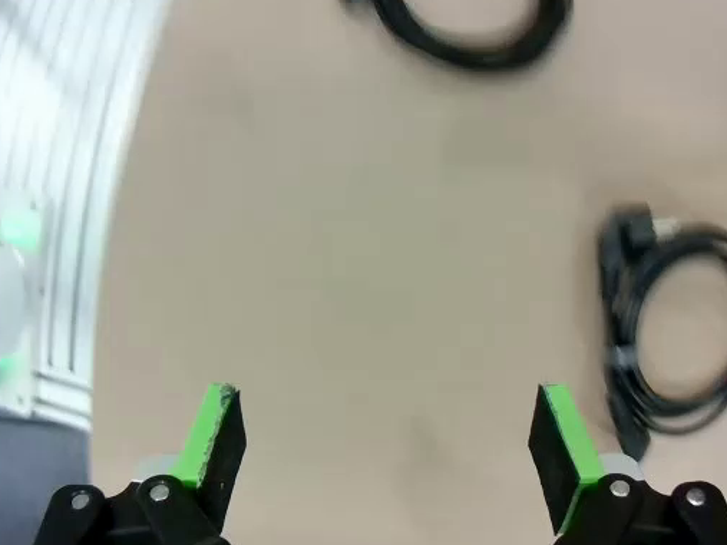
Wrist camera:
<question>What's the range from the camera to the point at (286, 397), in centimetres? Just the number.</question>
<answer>32.6</answer>
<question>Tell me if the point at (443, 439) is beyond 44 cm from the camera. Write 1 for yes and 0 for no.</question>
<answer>0</answer>
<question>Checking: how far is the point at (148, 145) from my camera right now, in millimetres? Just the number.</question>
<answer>324</answer>
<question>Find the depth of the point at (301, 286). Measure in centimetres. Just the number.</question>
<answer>32.4</answer>
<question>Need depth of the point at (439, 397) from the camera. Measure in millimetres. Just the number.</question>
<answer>325</answer>
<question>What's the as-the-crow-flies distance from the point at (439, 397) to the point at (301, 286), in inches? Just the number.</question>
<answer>4.4</answer>
